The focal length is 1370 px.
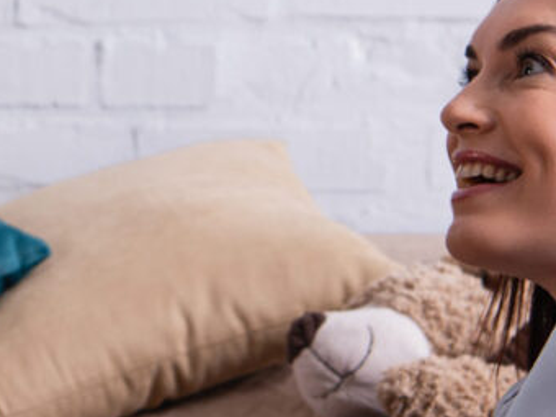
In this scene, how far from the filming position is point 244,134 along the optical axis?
1.91 metres

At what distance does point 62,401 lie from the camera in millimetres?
1457

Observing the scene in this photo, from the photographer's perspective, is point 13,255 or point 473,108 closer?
point 473,108

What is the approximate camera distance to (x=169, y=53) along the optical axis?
73.4 inches

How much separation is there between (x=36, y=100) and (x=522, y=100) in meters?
0.96

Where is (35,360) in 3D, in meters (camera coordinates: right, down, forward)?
(-0.26, 0.16, 1.47)

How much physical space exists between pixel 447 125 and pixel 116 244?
582 millimetres

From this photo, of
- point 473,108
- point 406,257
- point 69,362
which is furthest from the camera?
point 406,257

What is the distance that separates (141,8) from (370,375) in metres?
0.72

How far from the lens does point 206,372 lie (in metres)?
1.52

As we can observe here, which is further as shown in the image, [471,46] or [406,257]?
[406,257]

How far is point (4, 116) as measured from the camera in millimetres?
1864

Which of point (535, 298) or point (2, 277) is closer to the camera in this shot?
point (535, 298)

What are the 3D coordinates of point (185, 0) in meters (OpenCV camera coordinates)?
(-0.13, -0.28, 1.85)

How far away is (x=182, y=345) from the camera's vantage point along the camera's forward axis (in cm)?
149

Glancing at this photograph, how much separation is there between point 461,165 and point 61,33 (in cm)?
89

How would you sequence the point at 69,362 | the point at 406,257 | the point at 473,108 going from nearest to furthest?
the point at 473,108 < the point at 69,362 < the point at 406,257

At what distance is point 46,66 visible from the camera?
1.86 meters

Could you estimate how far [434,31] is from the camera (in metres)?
1.87

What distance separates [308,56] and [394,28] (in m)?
0.12

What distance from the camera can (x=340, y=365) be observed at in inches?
53.5

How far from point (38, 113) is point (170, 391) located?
531 millimetres

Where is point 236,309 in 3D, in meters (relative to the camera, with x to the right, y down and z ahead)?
(-0.05, 0.11, 1.52)
